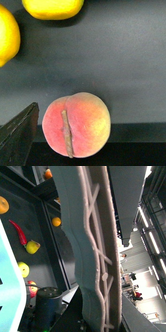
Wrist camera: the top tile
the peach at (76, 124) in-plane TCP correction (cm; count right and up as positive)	(-2.2, -6.3)
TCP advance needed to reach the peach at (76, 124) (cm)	4.5
